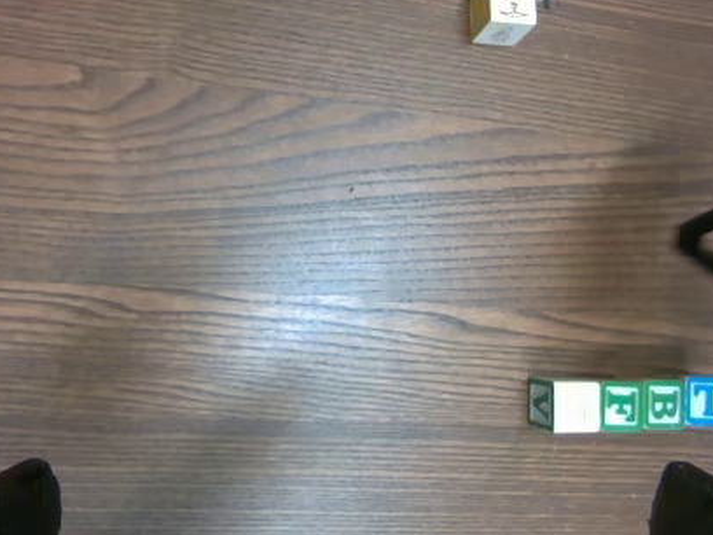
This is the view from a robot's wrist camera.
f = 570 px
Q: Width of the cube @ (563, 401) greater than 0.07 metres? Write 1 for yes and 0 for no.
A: 0
